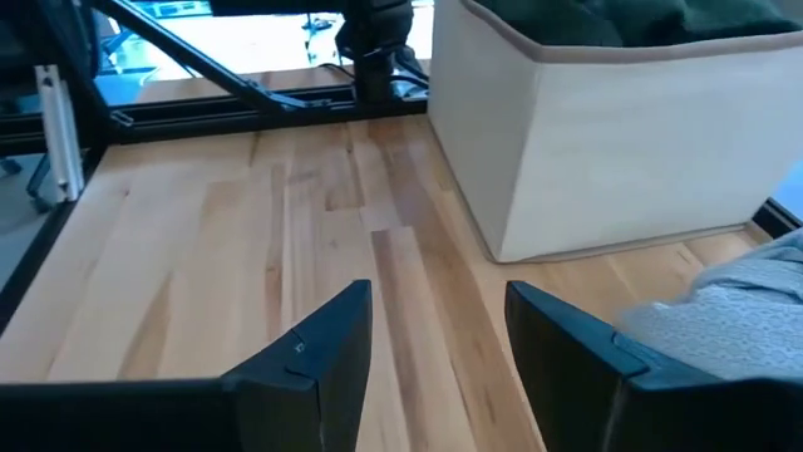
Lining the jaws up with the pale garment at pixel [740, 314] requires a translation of 21.1 cm right and 9.2 cm down.
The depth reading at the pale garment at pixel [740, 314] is 26.8 cm.
